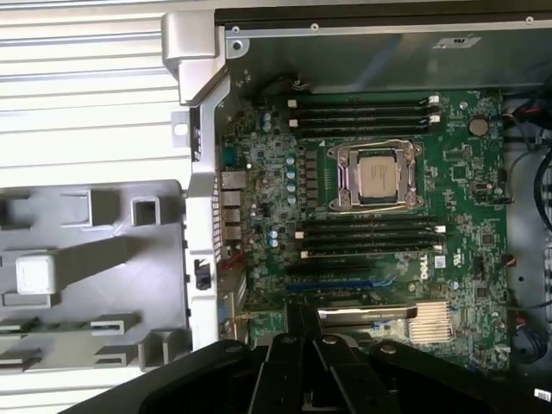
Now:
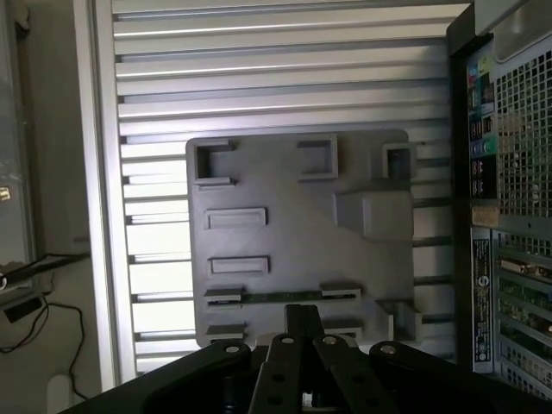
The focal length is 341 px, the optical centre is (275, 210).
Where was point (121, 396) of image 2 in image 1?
on the gripper
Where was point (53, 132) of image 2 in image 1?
out of view
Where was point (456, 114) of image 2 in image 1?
hidden
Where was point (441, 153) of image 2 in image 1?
hidden
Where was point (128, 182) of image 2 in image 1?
out of view
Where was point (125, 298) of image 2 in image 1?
out of view
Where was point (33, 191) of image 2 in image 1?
out of view
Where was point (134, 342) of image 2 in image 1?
out of view
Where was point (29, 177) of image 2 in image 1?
out of view
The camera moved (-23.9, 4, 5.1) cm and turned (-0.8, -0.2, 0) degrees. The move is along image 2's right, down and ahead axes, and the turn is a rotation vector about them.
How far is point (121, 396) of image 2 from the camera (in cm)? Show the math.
Same point in image 1: it moves with the camera, so can't triangulate
Estimated depth: about 7.7 cm
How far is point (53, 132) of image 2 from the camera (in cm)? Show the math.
Same point in image 1: out of view, so can't triangulate
Estimated depth: about 115.0 cm
